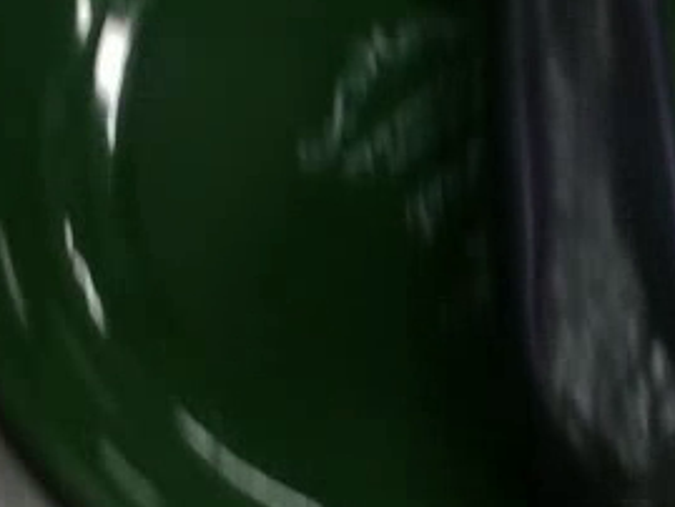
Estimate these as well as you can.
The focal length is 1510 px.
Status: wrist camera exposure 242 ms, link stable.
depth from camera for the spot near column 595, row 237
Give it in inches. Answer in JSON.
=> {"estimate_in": 10.7}
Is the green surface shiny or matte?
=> It is shiny, with bright reflections.
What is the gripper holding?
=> It isn't clear, as no gripper can be made out for certain in this blurry view.
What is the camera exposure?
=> 242 ms
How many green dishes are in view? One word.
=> One
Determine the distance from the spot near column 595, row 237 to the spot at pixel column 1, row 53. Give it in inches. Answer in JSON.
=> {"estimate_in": 4.6}
